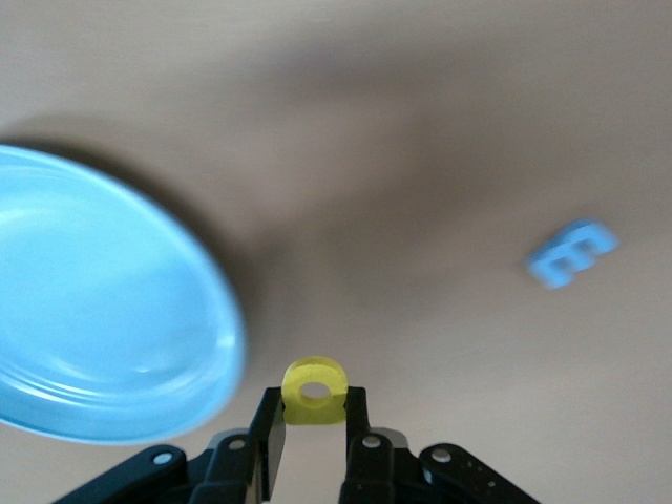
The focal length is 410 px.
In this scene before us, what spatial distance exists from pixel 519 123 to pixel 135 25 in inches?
6.67

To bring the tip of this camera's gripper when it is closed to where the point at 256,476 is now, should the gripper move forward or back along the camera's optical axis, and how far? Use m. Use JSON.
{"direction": "back", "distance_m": 0.053}

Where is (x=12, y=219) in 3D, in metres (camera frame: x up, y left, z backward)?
(0.019, 0.166, -0.205)

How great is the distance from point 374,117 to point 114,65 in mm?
114

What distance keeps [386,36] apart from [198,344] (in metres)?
0.19

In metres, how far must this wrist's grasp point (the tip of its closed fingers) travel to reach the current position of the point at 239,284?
0.09

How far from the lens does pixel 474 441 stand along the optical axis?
297mm

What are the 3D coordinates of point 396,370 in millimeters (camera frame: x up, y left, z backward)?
(-73, -37, -262)

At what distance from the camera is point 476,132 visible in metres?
0.19

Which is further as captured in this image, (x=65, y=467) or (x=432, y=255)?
(x=65, y=467)

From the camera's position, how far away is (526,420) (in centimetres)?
28.5

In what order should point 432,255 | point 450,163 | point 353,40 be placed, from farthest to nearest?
point 432,255
point 450,163
point 353,40

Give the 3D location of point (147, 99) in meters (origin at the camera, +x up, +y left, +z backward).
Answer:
(0.070, 0.085, -0.179)

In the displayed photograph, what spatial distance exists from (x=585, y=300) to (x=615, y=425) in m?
0.12

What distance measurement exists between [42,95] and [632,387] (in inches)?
14.69

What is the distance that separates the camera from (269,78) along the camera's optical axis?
0.17m

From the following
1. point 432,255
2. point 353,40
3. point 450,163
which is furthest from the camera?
point 432,255

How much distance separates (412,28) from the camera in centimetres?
16.5

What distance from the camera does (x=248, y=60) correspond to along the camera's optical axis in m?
0.17

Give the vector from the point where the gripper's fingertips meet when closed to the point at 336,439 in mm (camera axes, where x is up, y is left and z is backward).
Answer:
(-72, -8, -133)

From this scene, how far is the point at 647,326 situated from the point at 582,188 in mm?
108

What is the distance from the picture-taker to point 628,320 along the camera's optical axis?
0.24m

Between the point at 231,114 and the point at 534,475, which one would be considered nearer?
the point at 231,114

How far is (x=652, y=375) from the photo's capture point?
0.26 metres

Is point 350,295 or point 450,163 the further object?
point 350,295

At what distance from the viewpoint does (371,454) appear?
112mm

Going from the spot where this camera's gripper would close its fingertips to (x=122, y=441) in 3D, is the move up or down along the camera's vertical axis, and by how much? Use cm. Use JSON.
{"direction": "down", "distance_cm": 5.8}
